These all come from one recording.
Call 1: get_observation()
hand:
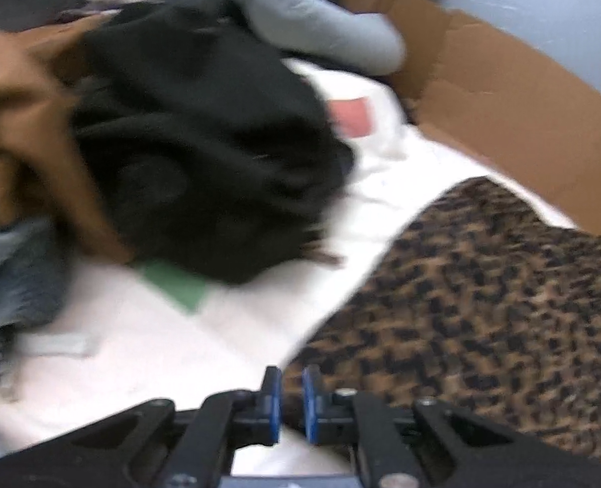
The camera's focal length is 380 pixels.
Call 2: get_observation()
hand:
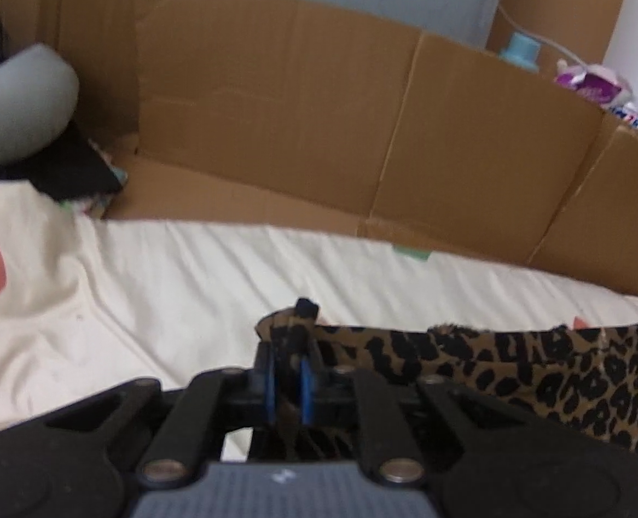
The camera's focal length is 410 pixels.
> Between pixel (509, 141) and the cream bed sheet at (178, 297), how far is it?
Best guess: 37.1 cm.
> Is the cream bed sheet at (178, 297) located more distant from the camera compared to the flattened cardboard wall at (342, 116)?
No
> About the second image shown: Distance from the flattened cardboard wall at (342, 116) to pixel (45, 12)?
35.6 cm or so.
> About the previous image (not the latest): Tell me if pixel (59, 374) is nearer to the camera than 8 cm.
No
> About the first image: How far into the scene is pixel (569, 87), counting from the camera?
44.2 cm.
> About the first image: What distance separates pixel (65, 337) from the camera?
Around 18.2 cm.
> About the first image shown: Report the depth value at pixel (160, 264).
It's 22.8 cm away.
